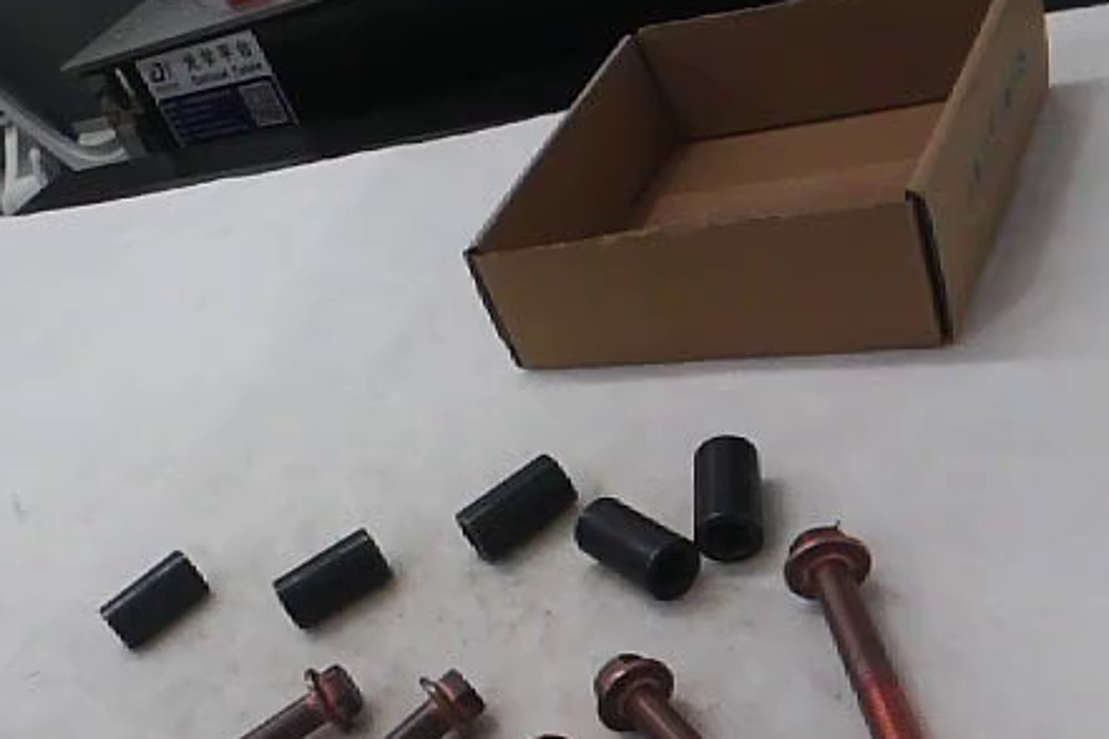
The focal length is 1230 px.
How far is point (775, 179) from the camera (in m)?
0.475
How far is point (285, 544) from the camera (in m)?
0.427
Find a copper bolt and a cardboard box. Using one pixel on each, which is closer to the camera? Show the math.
Copper bolt: pixel (828, 564), depth ≈ 30.2 cm
Cardboard box: pixel (778, 179), depth ≈ 47.5 cm
Compare the depths: 30.2 < 47.5
Closer to the camera: copper bolt
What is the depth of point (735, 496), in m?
0.329
